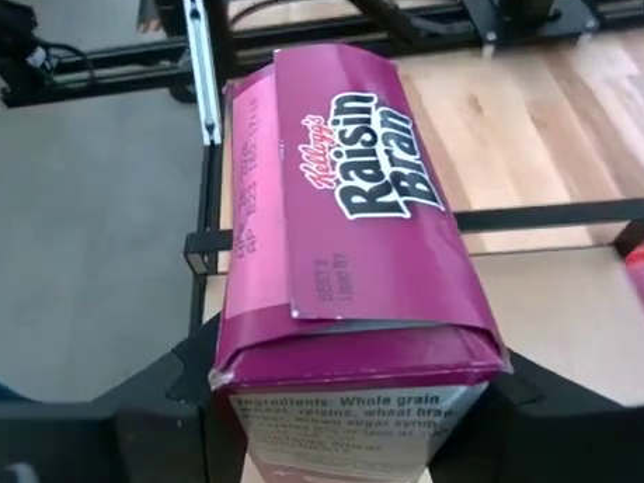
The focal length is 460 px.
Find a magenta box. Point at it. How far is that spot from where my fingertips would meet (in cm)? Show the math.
Where the fingertips would meet: pixel (327, 314), depth: about 10.9 cm
Magenta box: pixel (359, 354), depth: about 6.4 cm
Forward = object depth - fingertip depth = 6.4 - 10.9 = -4.5 cm
Right of the fingertips: about 0.0 cm
Down from the fingertips: about -0.2 cm
Straight-line distance = sqrt(forward^2 + right^2 + down^2) = sqrt((-4.5)^2 + 0.0^2 + (-0.2)^2) = 4.5 cm
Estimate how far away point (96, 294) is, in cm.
144.3
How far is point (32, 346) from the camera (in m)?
1.360
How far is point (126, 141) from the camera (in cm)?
184.1
